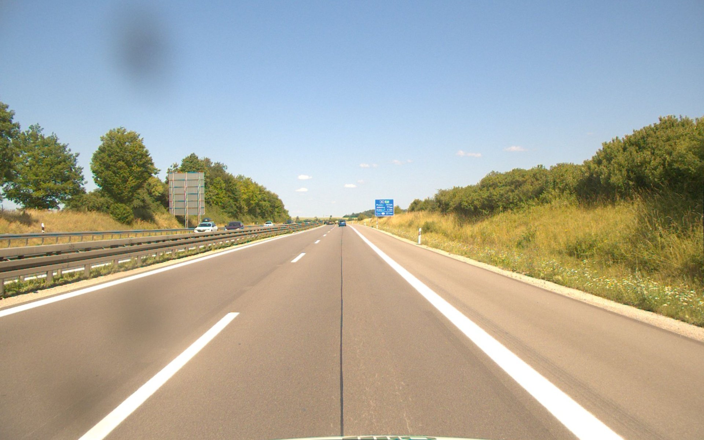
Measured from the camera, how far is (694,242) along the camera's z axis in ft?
46.6

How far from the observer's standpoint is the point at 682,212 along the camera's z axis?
16.9 m

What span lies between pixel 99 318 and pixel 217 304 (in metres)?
2.17

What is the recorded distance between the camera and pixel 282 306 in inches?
410

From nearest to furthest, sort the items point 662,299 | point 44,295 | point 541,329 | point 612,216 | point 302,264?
point 541,329
point 662,299
point 44,295
point 302,264
point 612,216

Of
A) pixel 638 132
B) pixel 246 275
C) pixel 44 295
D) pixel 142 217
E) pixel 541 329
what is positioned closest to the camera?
pixel 541 329

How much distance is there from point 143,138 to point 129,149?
2943 mm

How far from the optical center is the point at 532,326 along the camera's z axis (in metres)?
8.65

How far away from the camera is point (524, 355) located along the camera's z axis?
6.82m

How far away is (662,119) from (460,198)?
2318 cm

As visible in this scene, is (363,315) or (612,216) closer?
(363,315)

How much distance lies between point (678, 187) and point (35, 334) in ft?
63.8

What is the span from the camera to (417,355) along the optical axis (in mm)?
6722

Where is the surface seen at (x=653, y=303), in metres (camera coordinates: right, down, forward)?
(5.53, 1.55, 11.06)

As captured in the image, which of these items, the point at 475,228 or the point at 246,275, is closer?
the point at 246,275

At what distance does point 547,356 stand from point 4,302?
960 cm

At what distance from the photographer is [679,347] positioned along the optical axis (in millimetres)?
7346

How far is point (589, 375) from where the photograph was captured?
5956 millimetres

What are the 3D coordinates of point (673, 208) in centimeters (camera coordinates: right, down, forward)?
(983, -25, 1847)

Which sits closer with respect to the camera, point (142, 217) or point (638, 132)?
point (638, 132)

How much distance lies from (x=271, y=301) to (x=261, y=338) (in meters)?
3.51

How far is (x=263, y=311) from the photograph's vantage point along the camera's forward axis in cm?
985

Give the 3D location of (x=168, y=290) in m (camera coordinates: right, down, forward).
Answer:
(-4.09, 1.52, 12.78)
